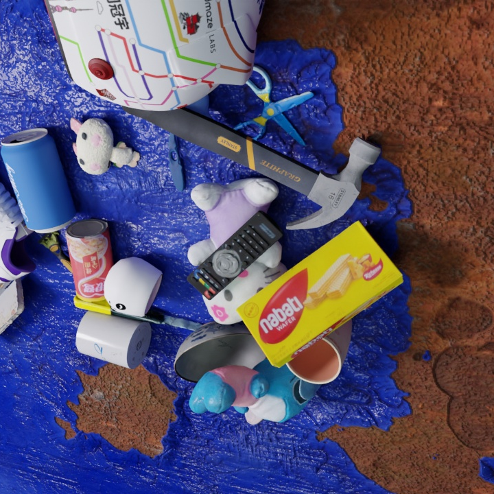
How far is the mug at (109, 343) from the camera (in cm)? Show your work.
Opposite edges: (76, 333), (148, 347)
Physical size across the view ≈ 12.7 cm
Size in pixels = √((148 - 76)² + (347 - 333)²) = 73 px
Focal length ≈ 630 px
Distance from the camera = focal length × physical size / size in pixels = 630 × 12.7 / 73 = 109.6 cm
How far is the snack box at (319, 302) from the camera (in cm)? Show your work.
Opposite edges: (255, 340), (383, 250)
Physical size across the view ≈ 20.2 cm
Size in pixels = √((383 - 255)² + (340 - 250)²) = 156 px
Distance from the camera = focal length × physical size / size in pixels = 630 × 20.2 / 156 = 81.6 cm
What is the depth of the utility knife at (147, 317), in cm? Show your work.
Opposite edges: (74, 301), (201, 326)
Physical size across the view ≈ 21.5 cm
Size in pixels = √((201 - 74)² + (326 - 301)²) = 129 px
Distance from the camera = focal length × physical size / size in pixels = 630 × 21.5 / 129 = 105.0 cm
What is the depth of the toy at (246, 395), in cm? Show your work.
Opposite edges: (198, 380), (307, 402)
Physical size across the view ≈ 17.1 cm
Size in pixels = √((307 - 198)² + (402 - 380)²) = 111 px
Distance from the camera = focal length × physical size / size in pixels = 630 × 17.1 / 111 = 97.1 cm
